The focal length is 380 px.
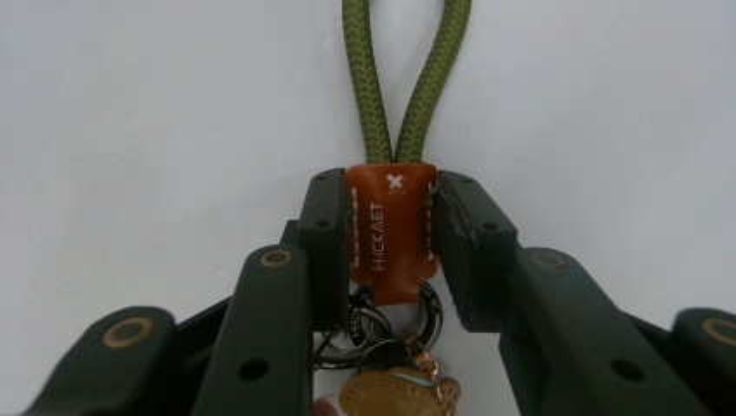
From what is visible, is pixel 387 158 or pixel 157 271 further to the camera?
pixel 157 271

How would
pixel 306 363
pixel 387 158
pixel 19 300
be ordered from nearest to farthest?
1. pixel 306 363
2. pixel 387 158
3. pixel 19 300

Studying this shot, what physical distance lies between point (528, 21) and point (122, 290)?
0.142m

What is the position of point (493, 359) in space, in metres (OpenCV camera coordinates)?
(0.040, 0.048, 0.119)

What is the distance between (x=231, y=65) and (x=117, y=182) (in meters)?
0.048

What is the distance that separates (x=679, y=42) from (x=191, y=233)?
0.152 m

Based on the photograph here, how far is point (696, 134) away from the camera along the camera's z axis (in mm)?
111

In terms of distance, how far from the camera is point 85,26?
0.102 meters

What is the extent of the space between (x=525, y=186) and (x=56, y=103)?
136 millimetres

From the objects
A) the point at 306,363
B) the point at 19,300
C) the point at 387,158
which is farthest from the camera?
the point at 19,300

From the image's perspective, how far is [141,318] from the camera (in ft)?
0.201

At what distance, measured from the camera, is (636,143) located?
0.364 feet

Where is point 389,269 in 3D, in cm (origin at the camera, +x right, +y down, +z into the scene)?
(0.5, 1.5, 9.1)

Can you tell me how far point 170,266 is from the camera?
0.112m

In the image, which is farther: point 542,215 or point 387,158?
point 542,215

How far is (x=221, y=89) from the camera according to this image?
10.5cm

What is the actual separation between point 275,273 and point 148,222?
0.206 ft

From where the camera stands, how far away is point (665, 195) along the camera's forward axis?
11.3 centimetres

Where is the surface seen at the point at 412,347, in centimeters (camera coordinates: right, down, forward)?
(1.1, 3.6, 9.7)

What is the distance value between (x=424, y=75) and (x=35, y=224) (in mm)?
119

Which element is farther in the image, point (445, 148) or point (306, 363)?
point (445, 148)

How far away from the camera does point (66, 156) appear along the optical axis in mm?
107

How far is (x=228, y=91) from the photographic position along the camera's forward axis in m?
0.106
